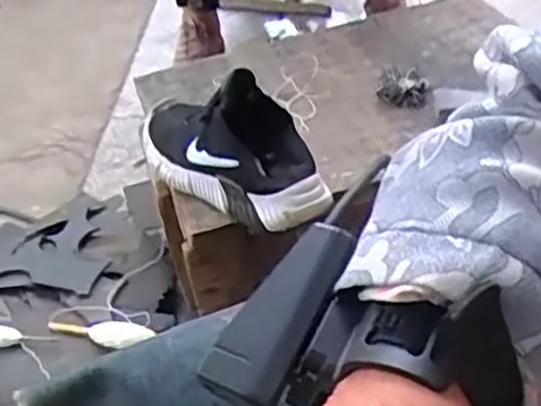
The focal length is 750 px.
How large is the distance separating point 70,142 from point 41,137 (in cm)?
5.7

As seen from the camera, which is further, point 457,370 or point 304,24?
point 304,24

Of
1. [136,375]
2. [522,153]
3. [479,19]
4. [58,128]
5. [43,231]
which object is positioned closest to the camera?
[522,153]

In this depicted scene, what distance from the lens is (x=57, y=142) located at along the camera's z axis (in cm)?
128.2

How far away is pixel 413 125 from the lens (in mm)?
826

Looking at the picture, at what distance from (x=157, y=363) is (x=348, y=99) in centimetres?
53.4

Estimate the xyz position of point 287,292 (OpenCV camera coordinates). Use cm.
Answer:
(0.6, 3.2, 26.6)

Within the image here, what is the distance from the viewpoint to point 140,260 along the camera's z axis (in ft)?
3.296

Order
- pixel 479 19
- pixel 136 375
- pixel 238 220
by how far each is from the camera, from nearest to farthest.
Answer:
pixel 136 375, pixel 238 220, pixel 479 19

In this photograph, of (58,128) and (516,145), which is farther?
(58,128)

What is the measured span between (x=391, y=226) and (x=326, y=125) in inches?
23.46

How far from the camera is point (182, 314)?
3.030ft

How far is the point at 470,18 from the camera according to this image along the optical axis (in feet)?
3.158

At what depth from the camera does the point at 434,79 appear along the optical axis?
849 millimetres

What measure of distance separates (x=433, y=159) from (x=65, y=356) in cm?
70.5

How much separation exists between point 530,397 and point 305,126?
0.639m

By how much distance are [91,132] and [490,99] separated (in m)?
1.099

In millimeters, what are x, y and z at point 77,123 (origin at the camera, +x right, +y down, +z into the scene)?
(-335, -139, 1308)

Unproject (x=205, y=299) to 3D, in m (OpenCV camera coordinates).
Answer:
(-0.069, 0.104, 0.804)

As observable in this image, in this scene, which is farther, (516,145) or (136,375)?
(136,375)

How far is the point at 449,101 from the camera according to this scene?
2.691 ft

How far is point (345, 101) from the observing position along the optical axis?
2.897 feet

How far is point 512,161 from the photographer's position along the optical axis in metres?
0.246
